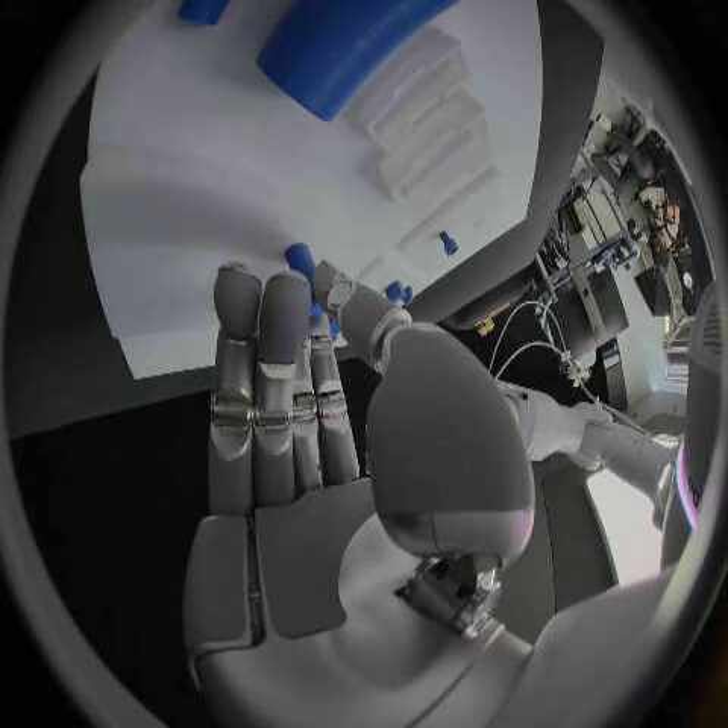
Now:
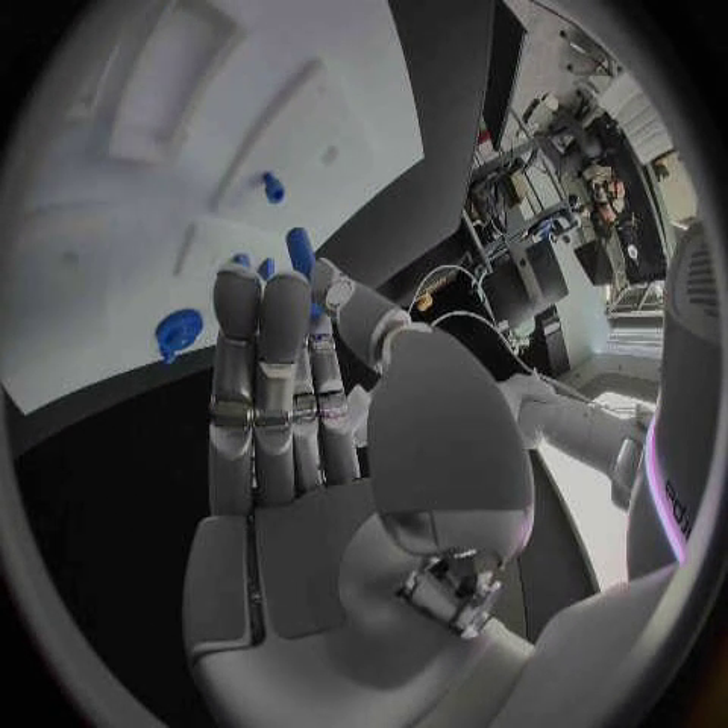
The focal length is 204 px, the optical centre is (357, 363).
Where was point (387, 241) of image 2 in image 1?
[479, 276]
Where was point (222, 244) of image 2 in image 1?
[388, 271]
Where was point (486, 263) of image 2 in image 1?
[551, 291]
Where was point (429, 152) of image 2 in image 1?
[528, 214]
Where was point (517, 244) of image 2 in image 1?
[581, 274]
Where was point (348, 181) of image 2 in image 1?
[477, 236]
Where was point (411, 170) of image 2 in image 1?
[514, 226]
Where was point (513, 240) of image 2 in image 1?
[577, 270]
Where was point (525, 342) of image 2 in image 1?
[585, 374]
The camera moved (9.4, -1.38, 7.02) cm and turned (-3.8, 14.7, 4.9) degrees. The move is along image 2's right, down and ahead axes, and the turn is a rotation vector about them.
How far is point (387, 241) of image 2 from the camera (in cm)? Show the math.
Match in image 1: (479, 276)
Lens distortion: too large to triangulate
Depth ≈ 37.5 cm
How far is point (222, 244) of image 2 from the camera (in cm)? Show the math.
Match in image 1: (388, 271)
Lens distortion: too large to triangulate
Depth ≈ 14.9 cm
